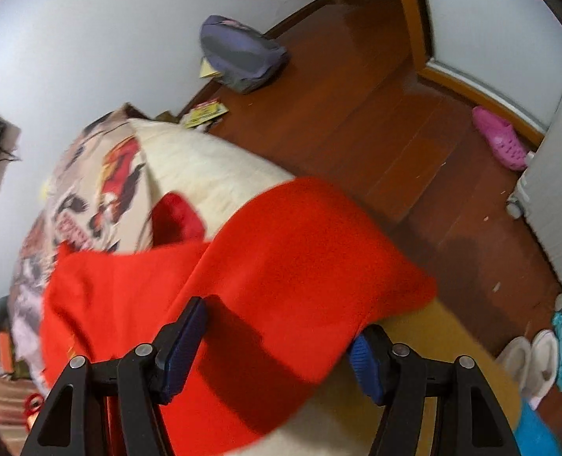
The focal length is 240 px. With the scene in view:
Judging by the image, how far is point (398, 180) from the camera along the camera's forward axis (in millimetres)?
609

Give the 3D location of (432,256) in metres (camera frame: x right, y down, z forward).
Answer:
(0.377, 0.065, 0.511)

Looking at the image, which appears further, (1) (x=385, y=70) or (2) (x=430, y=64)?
(1) (x=385, y=70)

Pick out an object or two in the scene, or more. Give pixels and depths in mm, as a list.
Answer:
- grey bag [241, 57]: 907 mm

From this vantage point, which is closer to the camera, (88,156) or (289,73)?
(88,156)

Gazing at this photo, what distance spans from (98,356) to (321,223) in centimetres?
23.9

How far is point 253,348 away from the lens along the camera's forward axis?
103mm

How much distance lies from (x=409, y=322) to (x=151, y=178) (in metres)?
0.29

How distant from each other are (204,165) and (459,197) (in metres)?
0.62

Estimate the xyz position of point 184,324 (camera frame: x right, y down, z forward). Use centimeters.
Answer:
(-3.8, 3.9, 8.6)

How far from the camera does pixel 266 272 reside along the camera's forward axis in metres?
0.11

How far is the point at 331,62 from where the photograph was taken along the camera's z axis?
88.3 centimetres

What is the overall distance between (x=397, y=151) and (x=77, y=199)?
0.81 metres

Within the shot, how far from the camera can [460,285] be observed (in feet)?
1.49

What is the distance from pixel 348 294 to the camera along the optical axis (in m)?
0.10

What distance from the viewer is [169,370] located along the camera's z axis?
0.06 m

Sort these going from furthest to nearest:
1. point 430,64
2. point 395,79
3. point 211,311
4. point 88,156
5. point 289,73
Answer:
point 289,73, point 395,79, point 430,64, point 88,156, point 211,311

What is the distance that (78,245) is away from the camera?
31.6 centimetres
